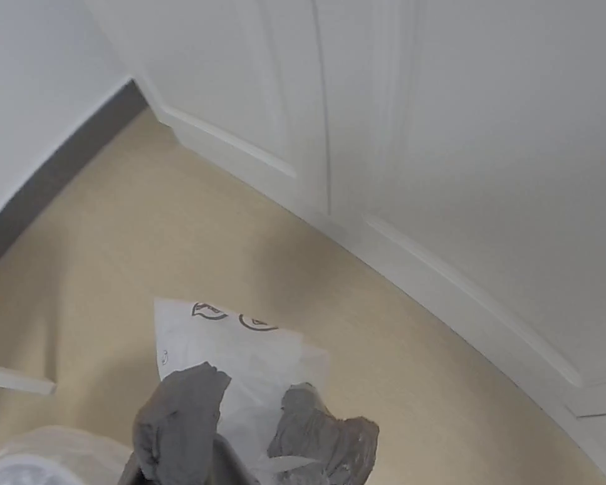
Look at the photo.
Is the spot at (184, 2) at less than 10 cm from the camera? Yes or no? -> No
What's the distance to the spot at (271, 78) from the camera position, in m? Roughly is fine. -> 0.30 m
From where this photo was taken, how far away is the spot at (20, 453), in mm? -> 184 mm
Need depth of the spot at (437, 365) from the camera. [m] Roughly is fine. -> 0.45 m
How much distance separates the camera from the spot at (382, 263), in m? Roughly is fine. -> 0.47 m
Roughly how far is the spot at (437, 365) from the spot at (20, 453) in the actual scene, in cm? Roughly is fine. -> 52 cm
